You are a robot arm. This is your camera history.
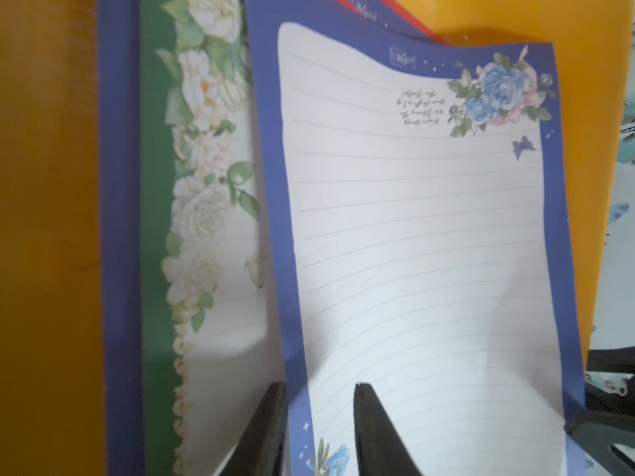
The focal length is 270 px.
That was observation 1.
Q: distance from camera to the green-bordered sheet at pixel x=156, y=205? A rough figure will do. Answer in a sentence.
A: The camera is 7 cm from the green-bordered sheet at pixel x=156, y=205.
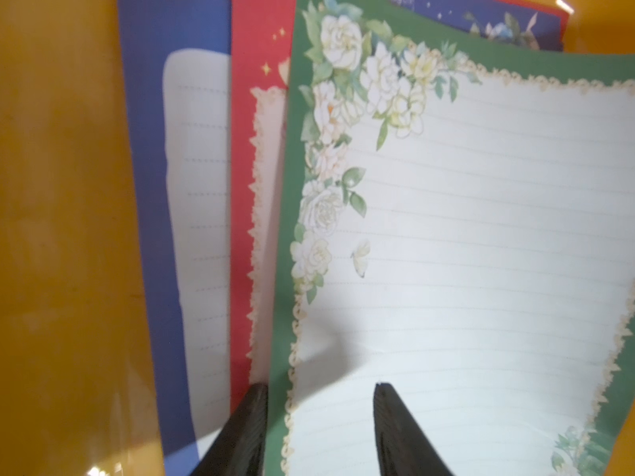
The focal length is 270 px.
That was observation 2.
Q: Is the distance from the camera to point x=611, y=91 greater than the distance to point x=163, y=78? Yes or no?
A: Yes.
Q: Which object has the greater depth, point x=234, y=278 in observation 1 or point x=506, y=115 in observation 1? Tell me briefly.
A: Looks like point x=506, y=115 in observation 1.
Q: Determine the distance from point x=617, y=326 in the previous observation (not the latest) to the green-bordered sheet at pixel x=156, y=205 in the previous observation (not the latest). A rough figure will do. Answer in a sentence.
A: They're about 87 cm apart.
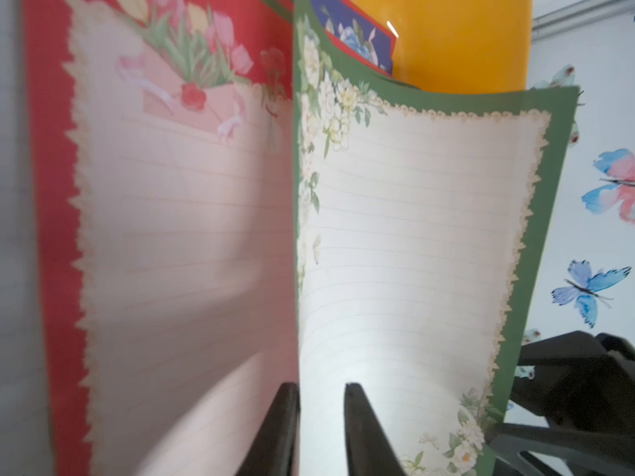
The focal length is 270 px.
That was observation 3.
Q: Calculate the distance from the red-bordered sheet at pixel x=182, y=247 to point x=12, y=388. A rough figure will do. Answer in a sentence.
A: I'd say 5 cm.
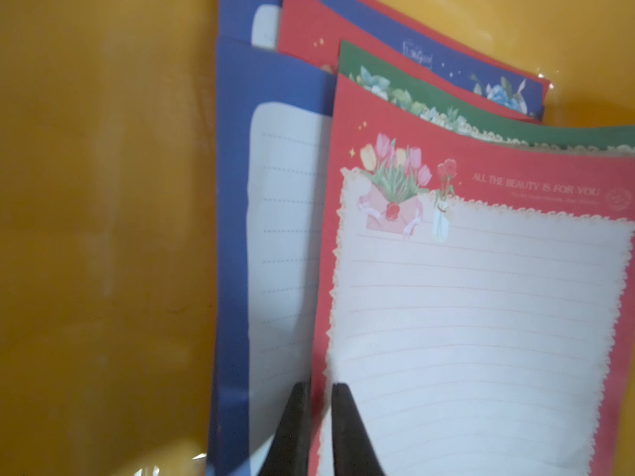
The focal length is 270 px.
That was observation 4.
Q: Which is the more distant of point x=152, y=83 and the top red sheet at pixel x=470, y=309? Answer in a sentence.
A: I think the top red sheet at pixel x=470, y=309.
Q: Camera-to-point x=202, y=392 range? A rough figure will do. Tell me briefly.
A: Roughly 9 cm from the viewpoint.
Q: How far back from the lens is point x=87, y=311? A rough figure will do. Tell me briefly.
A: 7 cm from the camera.
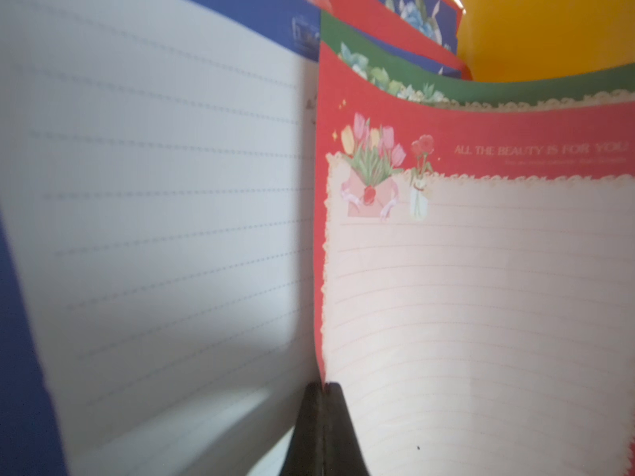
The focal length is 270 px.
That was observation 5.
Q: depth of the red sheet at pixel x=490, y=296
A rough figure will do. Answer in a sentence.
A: Its depth is about 12 cm.
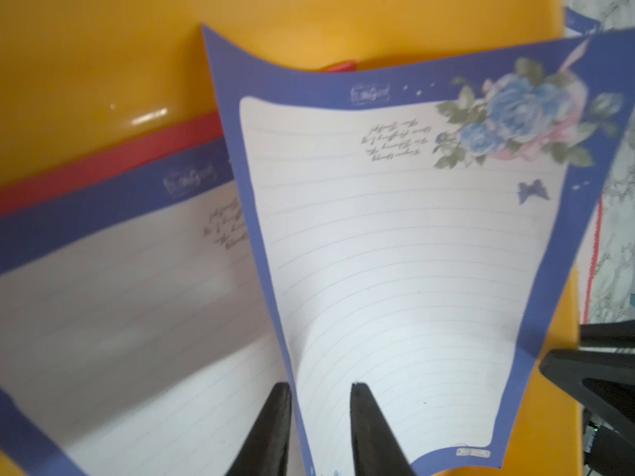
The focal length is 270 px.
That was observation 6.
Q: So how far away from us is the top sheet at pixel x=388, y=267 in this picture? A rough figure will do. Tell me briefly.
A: 13 cm, roughly.
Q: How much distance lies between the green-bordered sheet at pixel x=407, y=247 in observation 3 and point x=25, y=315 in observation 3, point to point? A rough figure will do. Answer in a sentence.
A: That's roughly 14 cm.
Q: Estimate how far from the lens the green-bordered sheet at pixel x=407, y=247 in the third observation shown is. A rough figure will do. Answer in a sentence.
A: The depth is 14 cm.
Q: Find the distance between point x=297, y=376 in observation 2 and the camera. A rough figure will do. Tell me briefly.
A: Maybe 10 cm.
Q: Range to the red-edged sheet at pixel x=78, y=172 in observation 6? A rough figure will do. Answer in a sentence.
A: I'd estimate 8 cm.
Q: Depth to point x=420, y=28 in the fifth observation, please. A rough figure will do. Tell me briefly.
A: Estimated at 11 cm.
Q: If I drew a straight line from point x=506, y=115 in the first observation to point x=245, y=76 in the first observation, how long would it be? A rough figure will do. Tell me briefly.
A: About 13 cm, straight-line.
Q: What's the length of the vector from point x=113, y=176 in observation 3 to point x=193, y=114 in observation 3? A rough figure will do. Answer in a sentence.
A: That's roughly 3 cm.
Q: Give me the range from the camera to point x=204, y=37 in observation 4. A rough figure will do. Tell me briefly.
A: Close to 8 cm.
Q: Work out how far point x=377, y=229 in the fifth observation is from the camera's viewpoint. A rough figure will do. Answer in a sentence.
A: It's roughly 10 cm from the lens.
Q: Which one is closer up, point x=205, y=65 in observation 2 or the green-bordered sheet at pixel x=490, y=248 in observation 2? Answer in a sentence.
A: The nearer one is point x=205, y=65 in observation 2.
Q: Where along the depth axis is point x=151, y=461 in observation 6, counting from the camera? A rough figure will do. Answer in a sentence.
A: It's roughly 10 cm from the lens.
